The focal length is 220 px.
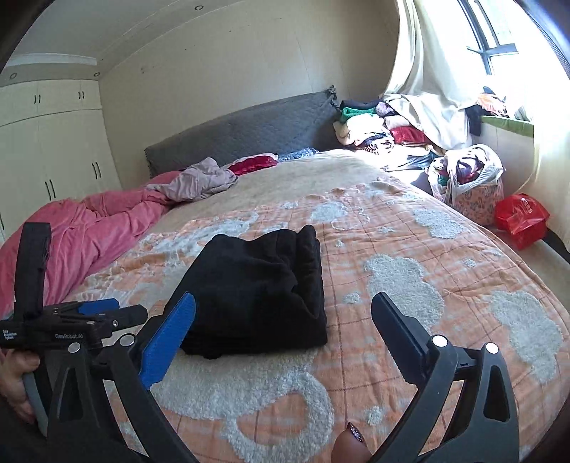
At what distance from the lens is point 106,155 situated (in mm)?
2114

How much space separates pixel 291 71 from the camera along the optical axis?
187.3 cm

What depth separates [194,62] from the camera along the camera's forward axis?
5.999 feet

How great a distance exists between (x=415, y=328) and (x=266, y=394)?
16.4cm

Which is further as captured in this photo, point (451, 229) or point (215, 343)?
point (451, 229)

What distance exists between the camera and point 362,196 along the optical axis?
58.0 centimetres

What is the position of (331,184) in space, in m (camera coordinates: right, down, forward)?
(0.178, -0.181, 0.777)

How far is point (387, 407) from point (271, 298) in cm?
15.2

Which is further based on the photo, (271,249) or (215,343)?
(271,249)

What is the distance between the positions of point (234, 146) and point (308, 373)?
215.0 centimetres

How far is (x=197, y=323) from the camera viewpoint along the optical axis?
0.20m

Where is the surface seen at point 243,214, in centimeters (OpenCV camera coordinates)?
(-12.8, -6.3, 69.5)

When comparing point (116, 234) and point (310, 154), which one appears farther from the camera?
point (310, 154)

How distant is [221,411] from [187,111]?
269.4 centimetres

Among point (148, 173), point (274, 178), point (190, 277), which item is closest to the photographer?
point (190, 277)

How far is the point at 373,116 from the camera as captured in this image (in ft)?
4.74

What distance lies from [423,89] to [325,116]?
991 mm

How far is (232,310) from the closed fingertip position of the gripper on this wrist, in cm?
10.4

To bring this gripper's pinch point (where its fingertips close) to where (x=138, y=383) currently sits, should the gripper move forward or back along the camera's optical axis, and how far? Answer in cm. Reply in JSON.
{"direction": "back", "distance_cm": 8.7}

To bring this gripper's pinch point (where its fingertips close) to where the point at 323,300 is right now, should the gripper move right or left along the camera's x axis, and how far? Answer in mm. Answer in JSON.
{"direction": "right", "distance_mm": 42}

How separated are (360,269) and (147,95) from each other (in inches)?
119.72

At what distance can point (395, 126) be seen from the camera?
1356 millimetres

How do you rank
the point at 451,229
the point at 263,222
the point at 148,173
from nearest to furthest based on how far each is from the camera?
the point at 451,229
the point at 263,222
the point at 148,173

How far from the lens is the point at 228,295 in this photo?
0.23 meters

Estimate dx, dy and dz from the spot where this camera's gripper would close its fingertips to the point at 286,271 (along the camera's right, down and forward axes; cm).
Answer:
(0.3, 0.8, 12.4)

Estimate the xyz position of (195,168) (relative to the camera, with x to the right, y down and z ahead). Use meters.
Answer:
(-0.561, -0.419, 1.272)

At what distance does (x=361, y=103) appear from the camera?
1.50 m
